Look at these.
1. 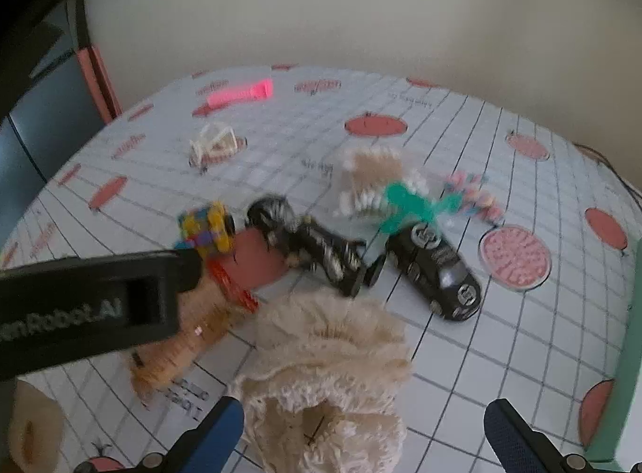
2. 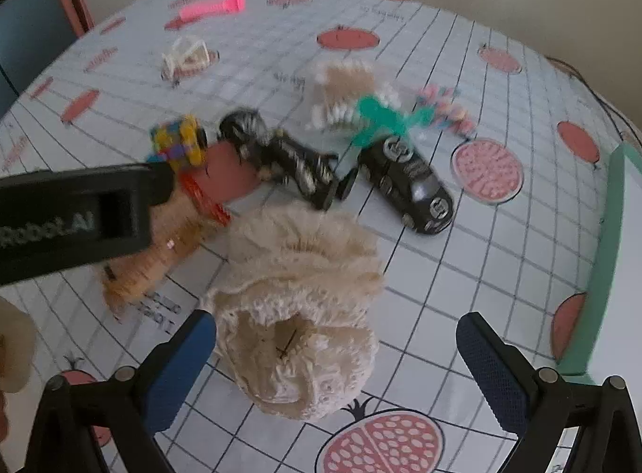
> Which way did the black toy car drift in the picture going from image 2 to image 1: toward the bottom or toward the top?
toward the bottom
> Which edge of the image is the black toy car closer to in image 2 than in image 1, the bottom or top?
top
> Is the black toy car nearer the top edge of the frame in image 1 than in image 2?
no
